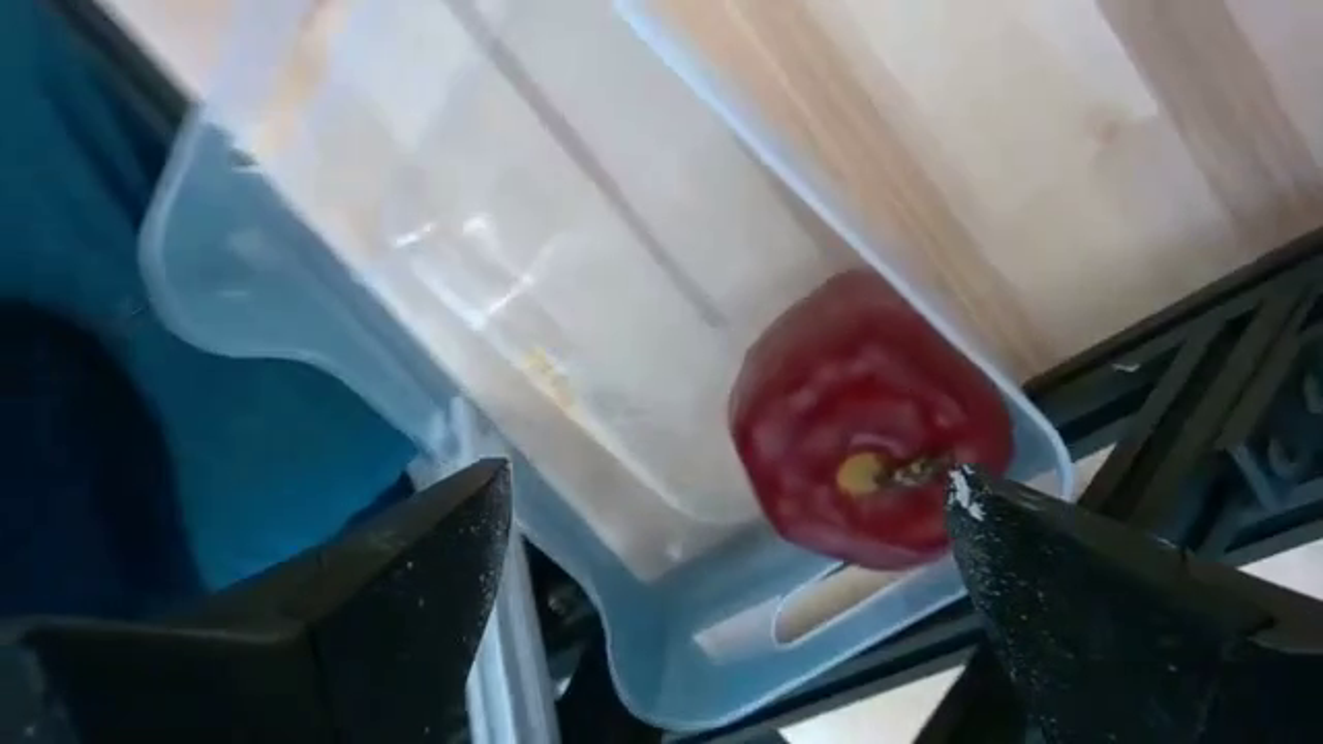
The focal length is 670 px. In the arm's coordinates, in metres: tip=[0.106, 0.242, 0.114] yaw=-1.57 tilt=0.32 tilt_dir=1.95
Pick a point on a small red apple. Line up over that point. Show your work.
Small red apple: at (869, 422)
Going straight down, the gripper lands at: (777, 377)
Gap right in the picture ~ 0.020 m
Gap up in the picture ~ -0.004 m
Picture right, in the arm's axes = (cos(yaw), sin(yaw)) = (cos(-1.57), sin(-1.57)) = (0.001, -1.000)
Picture up, in the arm's axes = (-sin(yaw), cos(yaw)) = (1.000, 0.001)
Move = gap right * picture right + gap up * picture up = 0.020 * (0.001, -1.000) + (-0.004) * (1.000, 0.001) = (-0.004, -0.020) m
Goal = tip + move = (0.106, 0.242) + (-0.004, -0.020) = (0.102, 0.222) m
Length of the move = sqrt((-0.004)**2 + (-0.020)**2) = 0.02040 m
Lined up before moving (within 0.02 m)? 0.02040 >= 0.02, so no
